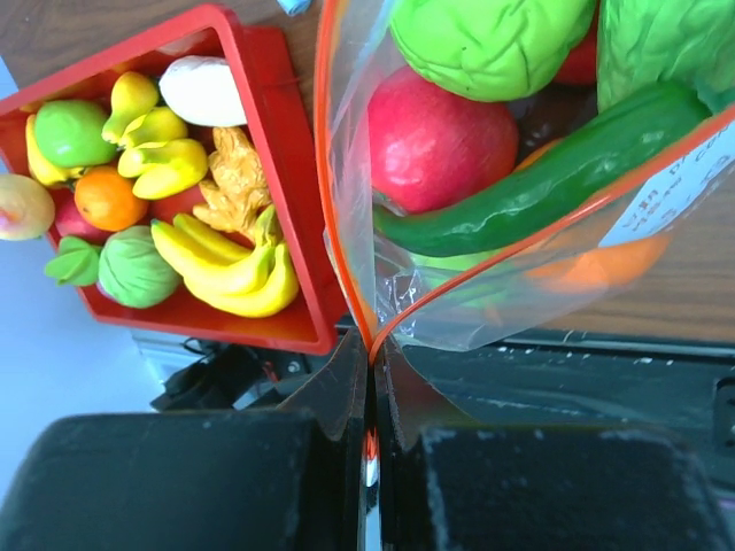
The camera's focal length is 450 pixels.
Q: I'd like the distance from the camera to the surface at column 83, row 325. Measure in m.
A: 0.697 metres from the camera.
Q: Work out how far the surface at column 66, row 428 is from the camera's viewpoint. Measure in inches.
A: I'd estimate 1.3 inches.
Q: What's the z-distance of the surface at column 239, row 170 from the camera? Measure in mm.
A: The camera is 434 millimetres from the surface at column 239, row 170.
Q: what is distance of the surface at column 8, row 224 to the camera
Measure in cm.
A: About 49.8 centimetres.
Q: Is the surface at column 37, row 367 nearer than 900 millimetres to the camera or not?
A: yes
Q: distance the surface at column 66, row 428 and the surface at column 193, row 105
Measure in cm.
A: Straight line: 41.3 centimetres.
